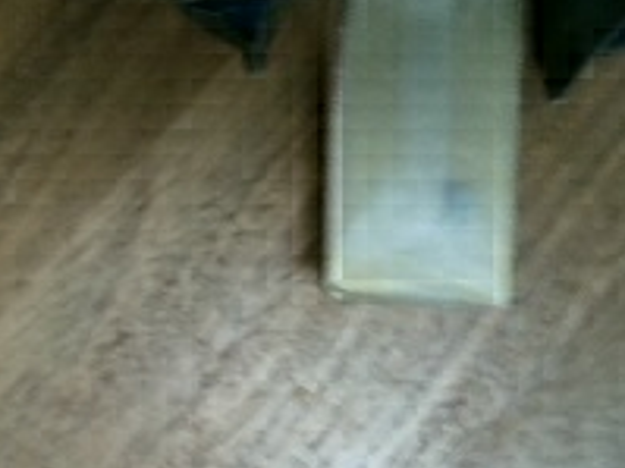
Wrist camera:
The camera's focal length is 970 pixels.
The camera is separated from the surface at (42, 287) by 19.7 cm.
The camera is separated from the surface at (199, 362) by 19.8 cm.
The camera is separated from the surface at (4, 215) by 19.8 cm.
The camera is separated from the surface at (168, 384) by 19.7 cm.
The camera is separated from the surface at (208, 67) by 20.1 cm.
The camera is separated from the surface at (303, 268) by 20.0 cm.
